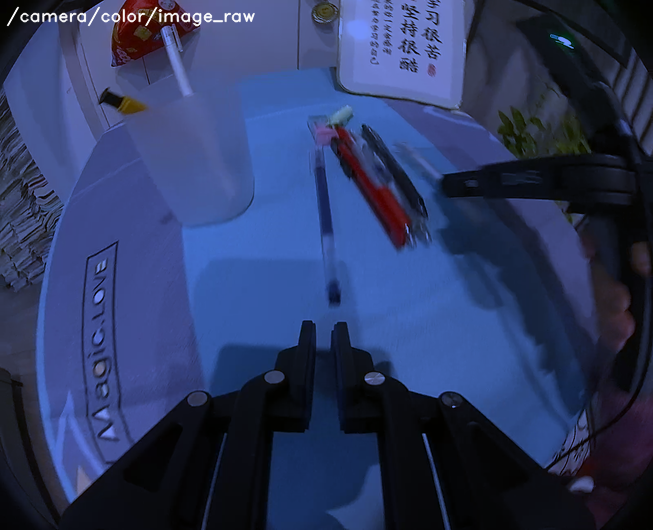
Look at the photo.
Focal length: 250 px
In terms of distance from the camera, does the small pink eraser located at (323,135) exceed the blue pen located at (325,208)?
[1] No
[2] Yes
2
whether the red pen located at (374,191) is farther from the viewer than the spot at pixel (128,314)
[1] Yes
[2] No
1
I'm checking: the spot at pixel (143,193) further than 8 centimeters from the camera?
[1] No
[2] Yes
2
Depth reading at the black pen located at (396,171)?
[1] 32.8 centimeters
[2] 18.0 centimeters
2
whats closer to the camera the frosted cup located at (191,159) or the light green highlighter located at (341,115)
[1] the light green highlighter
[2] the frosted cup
2
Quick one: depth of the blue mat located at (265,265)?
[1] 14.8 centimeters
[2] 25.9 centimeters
1
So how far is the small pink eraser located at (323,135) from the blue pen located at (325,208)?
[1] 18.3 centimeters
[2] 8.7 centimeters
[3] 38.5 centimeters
2
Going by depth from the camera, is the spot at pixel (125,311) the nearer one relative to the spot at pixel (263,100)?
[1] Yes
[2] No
1
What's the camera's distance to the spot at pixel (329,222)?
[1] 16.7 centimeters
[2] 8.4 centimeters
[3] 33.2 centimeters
1
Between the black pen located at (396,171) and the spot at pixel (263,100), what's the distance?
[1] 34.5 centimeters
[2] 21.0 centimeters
2
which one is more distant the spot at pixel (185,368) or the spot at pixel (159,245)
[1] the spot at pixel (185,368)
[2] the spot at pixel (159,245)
2
